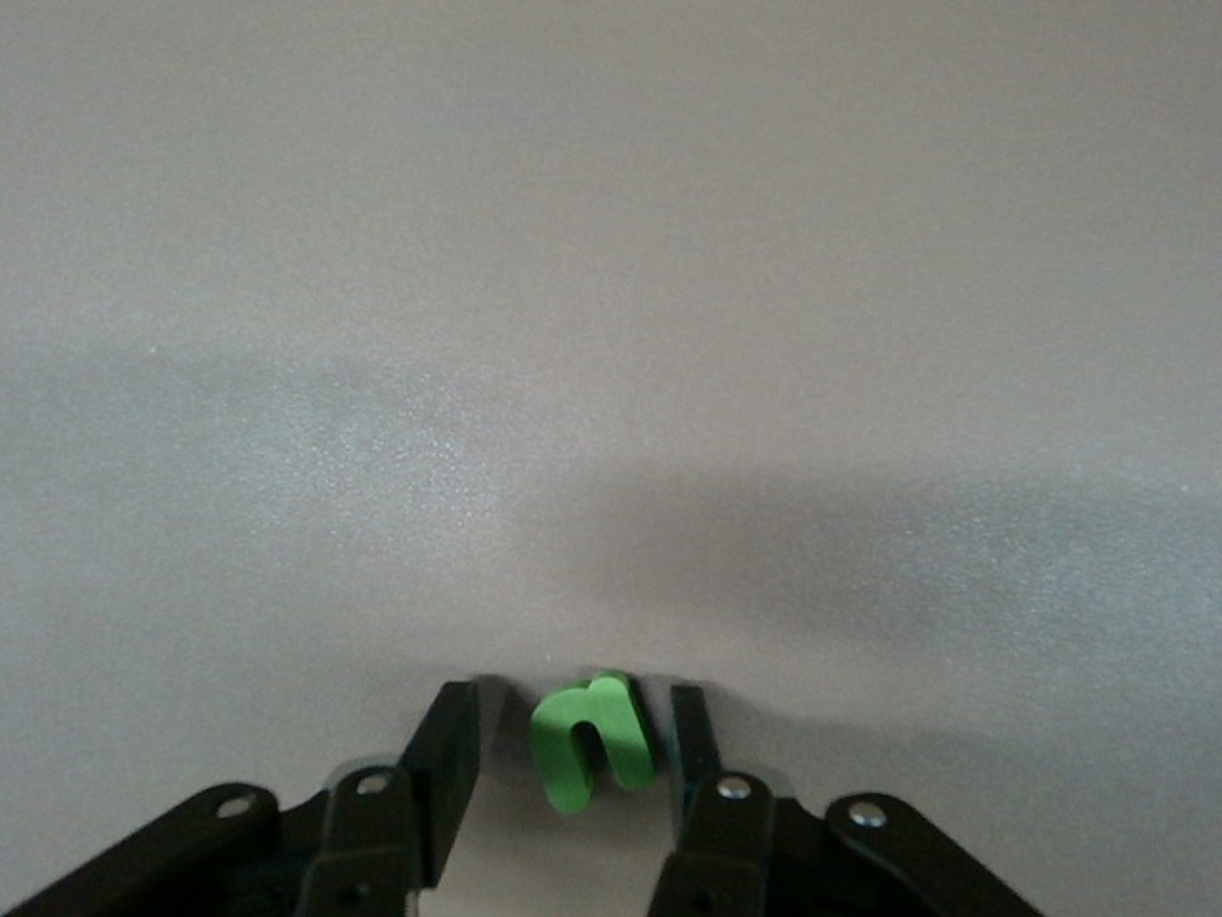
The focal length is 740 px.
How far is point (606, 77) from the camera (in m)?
0.166
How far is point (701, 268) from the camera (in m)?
0.163
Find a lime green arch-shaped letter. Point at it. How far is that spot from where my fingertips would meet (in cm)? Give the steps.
Where the fingertips would meet: at (570, 746), depth ≈ 16.4 cm
Lime green arch-shaped letter: at (604, 705), depth ≈ 15.2 cm
Forward = object depth − fingertip depth = 15.2 − 16.4 = -1.2 cm
Right of the fingertips ≈ 0.8 cm
Down from the fingertips ≈ -1.3 cm
Distance = √(forward² + right² + down²) = √((-1.2)² + 0.8² + (-1.3)²) = 1.9 cm
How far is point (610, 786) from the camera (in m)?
0.159
